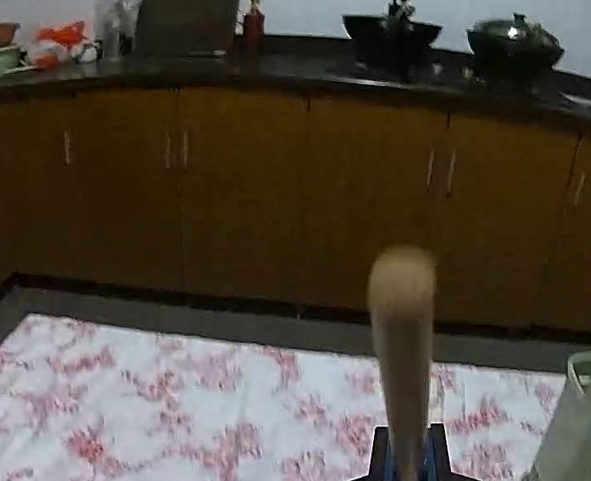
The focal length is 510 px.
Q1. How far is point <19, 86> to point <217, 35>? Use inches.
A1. ~30.0 inches

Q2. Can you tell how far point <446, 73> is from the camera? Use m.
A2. ~1.485 meters

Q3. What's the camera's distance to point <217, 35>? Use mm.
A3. ~1848 millimeters

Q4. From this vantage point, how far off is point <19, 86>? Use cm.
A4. ~150.7 centimeters

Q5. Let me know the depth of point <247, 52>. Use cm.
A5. ~184.1 centimeters

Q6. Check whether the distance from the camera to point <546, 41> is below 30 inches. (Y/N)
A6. N

